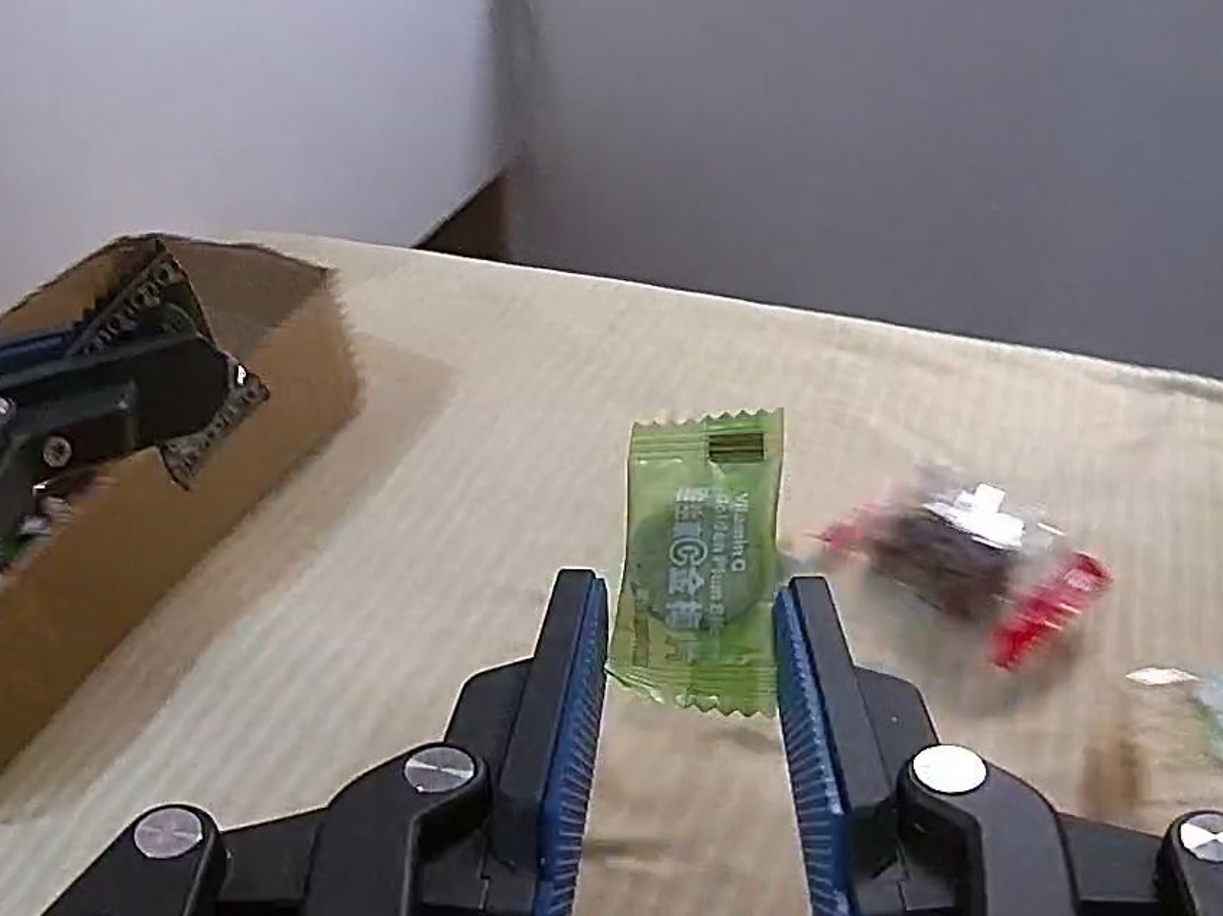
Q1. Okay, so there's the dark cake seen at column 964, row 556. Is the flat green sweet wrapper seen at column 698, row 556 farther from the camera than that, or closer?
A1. closer

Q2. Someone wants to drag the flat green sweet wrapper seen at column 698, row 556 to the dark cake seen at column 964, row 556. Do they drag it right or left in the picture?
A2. right

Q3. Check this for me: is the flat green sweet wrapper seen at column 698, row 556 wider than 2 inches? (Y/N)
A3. N

